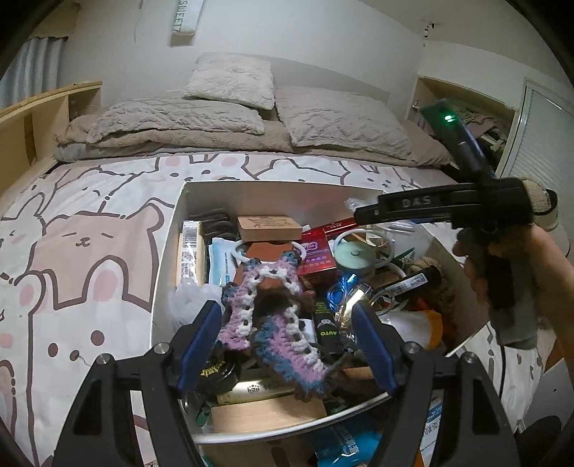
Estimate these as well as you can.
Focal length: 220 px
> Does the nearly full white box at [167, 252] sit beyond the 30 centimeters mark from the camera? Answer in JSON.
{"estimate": false}
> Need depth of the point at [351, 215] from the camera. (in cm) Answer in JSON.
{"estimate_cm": 33.8}
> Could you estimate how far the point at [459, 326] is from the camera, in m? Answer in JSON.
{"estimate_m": 0.191}
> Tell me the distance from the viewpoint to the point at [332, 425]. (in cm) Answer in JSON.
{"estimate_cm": 14.8}
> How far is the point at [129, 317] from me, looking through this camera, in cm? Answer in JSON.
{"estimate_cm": 21.0}
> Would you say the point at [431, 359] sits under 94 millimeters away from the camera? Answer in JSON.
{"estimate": true}
